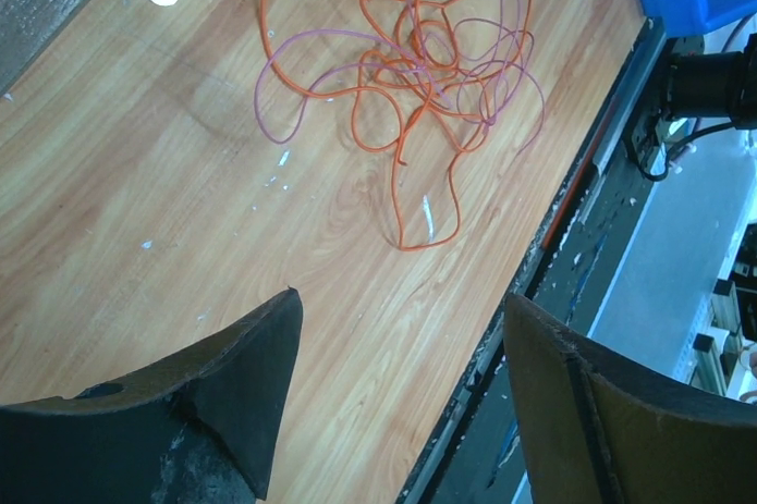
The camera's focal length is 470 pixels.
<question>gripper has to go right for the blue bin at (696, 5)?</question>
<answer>yes</answer>
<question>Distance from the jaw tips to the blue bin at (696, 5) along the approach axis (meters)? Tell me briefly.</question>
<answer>The gripper's remaining advance to be level with the blue bin at (696, 5) is 0.335 meters.</answer>
